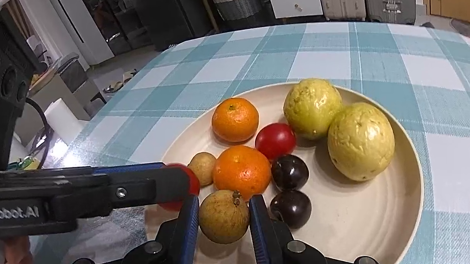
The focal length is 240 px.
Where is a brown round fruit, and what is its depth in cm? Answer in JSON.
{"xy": [224, 216], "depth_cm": 10.9}
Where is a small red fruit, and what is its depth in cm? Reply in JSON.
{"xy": [276, 141], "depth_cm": 16.3}
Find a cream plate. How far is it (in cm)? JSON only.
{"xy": [374, 248], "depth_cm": 10.4}
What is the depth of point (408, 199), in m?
0.104
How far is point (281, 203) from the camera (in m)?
0.132
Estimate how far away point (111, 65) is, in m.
2.713
